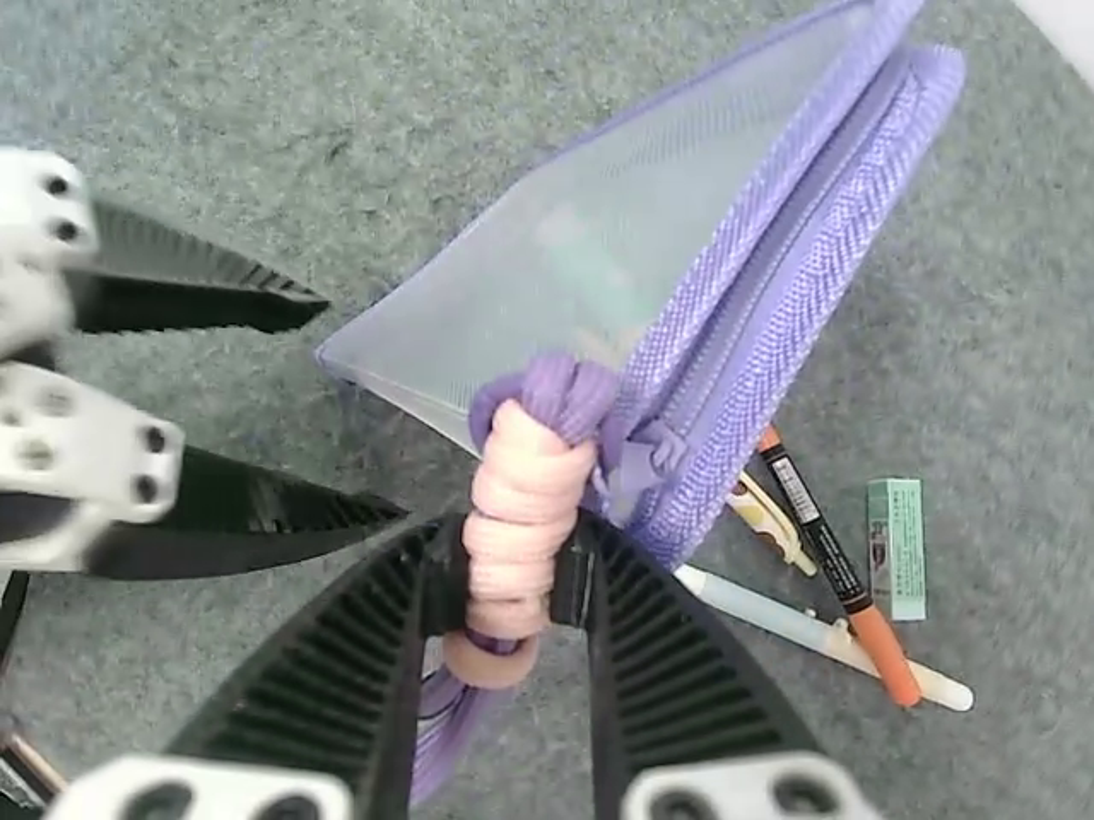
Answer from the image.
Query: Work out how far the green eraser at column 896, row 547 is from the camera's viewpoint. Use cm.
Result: 32.6 cm
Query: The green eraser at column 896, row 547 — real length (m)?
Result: 0.059 m
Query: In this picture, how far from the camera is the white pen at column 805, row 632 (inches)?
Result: 12.6 in
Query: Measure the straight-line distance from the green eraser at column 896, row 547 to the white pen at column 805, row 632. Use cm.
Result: 5.3 cm
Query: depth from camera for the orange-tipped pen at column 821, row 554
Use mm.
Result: 323 mm
